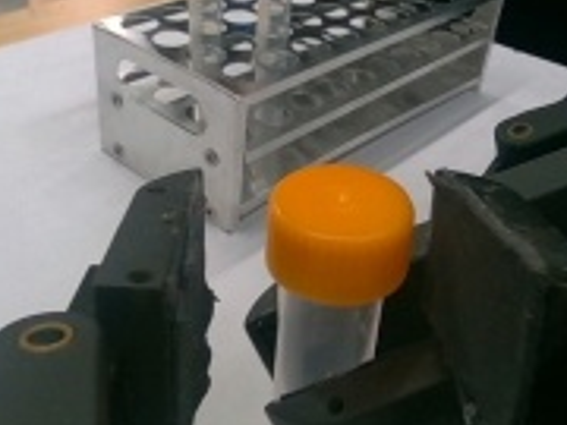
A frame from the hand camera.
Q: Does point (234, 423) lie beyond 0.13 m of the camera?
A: Yes
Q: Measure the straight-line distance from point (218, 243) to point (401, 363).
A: approx 0.220 m
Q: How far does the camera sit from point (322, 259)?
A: 0.091 m, roughly.
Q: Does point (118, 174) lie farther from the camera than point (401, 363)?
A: Yes
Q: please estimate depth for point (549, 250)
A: It's roughly 0.077 m from the lens.
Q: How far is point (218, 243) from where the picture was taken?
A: The depth is 0.320 m.
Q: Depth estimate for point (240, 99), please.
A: The depth is 0.285 m.
